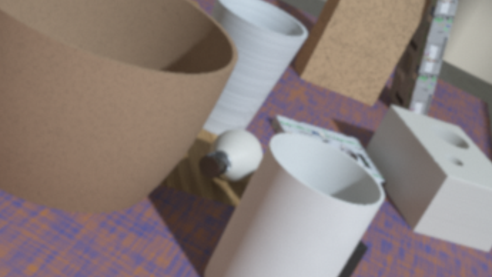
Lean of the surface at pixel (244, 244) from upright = 0°
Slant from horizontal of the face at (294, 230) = 90°
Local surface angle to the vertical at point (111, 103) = 2°
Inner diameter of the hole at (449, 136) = 0.037m
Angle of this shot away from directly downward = 67°
